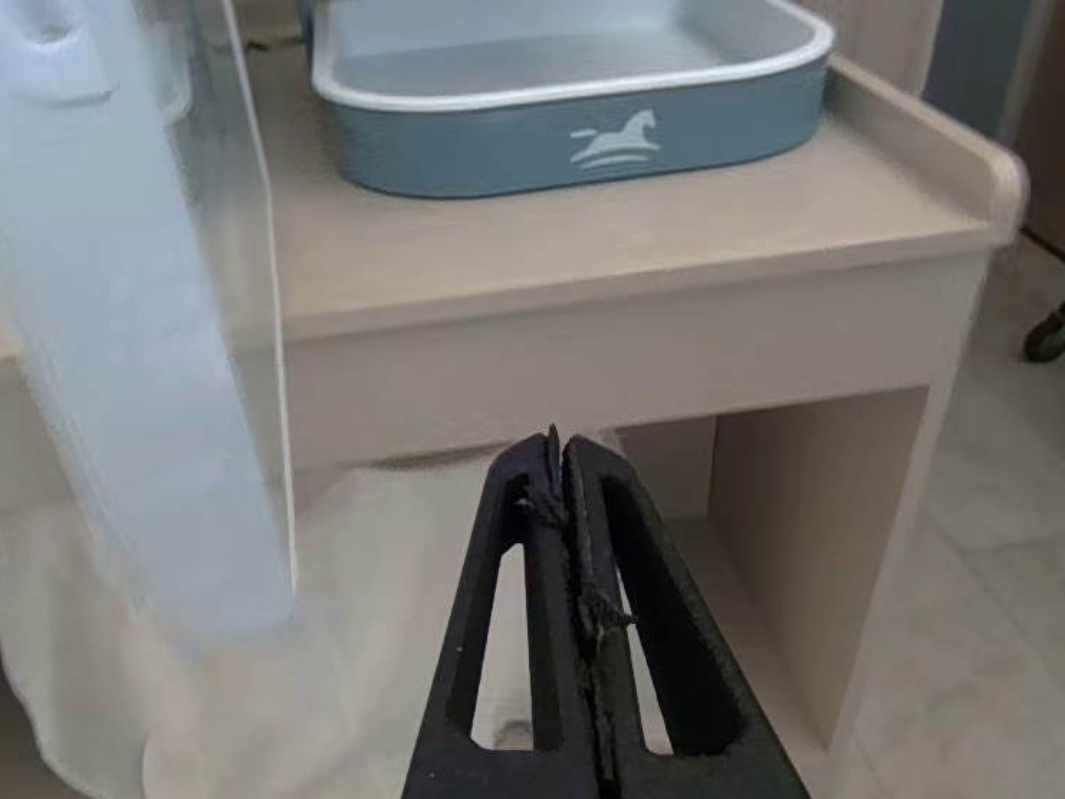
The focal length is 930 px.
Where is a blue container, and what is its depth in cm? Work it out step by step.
Pixel: (487, 111)
Edge pixels: (322, 98), (821, 98)
Size in the image = 821 - 322 = 499 px
Physical size ≈ 31.3 cm
Distance = focal length * physical size / size in the image = 930 * 31.3 / 499 = 58.3 cm
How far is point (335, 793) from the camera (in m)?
0.790
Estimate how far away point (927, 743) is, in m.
1.259
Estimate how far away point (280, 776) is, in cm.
78.2
